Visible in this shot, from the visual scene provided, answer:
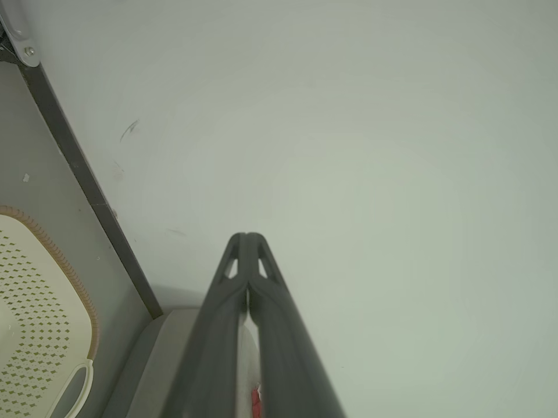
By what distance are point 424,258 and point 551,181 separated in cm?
28.6

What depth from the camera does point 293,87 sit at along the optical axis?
0.502m

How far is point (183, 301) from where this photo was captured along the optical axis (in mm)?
823

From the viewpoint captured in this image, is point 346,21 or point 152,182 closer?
point 346,21

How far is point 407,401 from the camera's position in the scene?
1.073m

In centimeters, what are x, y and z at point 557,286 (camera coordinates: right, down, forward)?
(69.0, 19.2, 74.3)

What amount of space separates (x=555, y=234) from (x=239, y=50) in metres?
0.770

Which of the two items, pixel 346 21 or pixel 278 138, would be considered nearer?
pixel 346 21

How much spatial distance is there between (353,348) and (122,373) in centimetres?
65.0

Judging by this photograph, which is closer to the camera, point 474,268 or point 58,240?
point 58,240

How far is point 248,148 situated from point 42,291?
1.388ft

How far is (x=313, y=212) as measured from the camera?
2.111ft

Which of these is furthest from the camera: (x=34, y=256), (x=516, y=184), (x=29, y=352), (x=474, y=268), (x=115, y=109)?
(x=474, y=268)

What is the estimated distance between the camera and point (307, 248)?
2.289 feet

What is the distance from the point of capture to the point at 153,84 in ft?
1.630

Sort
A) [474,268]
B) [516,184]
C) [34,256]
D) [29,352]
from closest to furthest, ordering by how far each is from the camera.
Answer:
[34,256] → [29,352] → [516,184] → [474,268]

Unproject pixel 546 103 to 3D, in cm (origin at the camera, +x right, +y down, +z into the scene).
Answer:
(46.2, -18.3, 51.1)

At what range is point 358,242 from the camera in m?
0.686

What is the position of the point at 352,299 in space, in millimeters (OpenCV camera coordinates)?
(194, 243, 789)

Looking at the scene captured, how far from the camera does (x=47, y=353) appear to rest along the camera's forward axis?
1.366 feet

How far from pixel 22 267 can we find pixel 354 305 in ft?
2.417

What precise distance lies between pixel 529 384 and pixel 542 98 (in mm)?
972

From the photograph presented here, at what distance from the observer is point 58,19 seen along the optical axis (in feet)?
1.423
